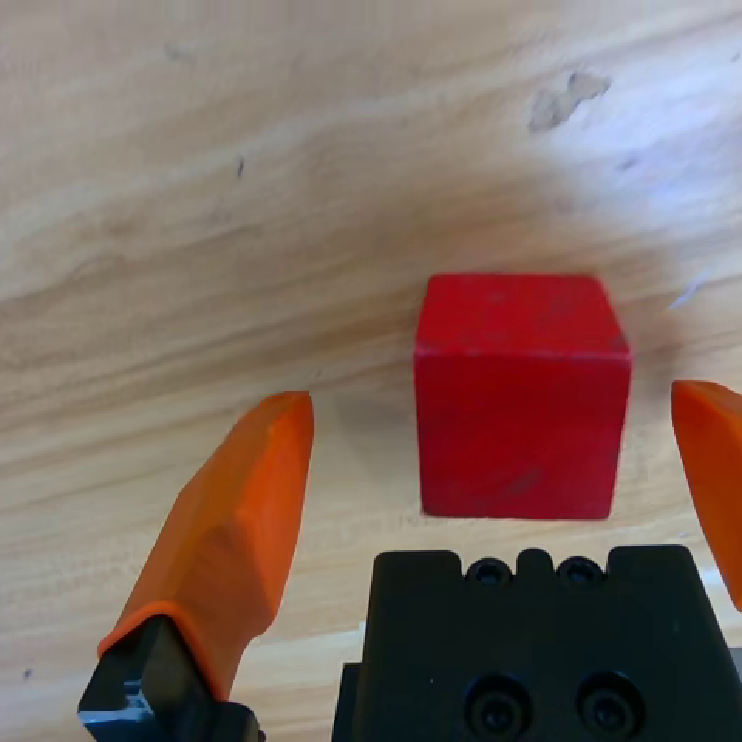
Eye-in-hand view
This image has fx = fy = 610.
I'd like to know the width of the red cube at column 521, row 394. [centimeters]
3.8 centimeters
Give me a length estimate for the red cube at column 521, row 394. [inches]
2.1 inches
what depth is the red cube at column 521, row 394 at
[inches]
4.4 inches
